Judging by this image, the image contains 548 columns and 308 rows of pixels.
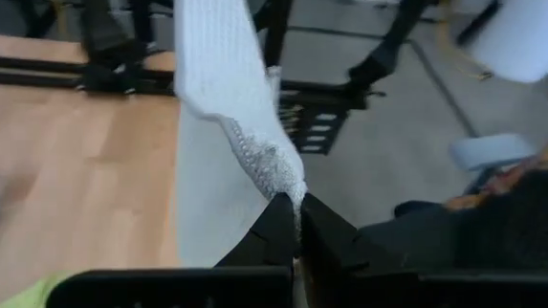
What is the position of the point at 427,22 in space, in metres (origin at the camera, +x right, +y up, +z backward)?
(1.492, 1.275, -3.025)

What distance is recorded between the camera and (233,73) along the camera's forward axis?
160 mm

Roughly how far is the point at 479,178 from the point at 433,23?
2.69m

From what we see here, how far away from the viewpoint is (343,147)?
70.32 inches

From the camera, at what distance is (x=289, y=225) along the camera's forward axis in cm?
7.9

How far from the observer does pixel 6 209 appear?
0.50 metres

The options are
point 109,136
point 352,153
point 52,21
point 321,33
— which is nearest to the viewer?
point 109,136

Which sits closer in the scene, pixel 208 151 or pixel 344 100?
pixel 208 151

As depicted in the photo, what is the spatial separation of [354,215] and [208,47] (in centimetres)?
146.4

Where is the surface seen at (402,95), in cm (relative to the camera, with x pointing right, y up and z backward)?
(90.5, 41.5, -220.5)

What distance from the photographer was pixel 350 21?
2695mm

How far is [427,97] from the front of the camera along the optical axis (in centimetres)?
225.4

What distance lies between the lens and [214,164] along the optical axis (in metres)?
0.17

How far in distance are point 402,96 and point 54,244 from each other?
7.230 ft

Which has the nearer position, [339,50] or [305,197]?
[305,197]

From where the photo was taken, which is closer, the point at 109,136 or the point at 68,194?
the point at 68,194

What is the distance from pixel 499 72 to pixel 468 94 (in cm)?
44.1

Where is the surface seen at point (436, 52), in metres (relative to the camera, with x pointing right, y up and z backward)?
(1.401, 0.878, -2.691)

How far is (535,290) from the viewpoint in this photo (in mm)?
35

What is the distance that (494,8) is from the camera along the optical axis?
7.832ft

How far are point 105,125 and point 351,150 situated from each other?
54.60 inches

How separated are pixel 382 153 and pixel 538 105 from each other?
1.61 m

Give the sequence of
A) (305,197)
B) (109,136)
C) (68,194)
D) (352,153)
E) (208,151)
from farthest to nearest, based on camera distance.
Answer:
(352,153), (109,136), (68,194), (208,151), (305,197)
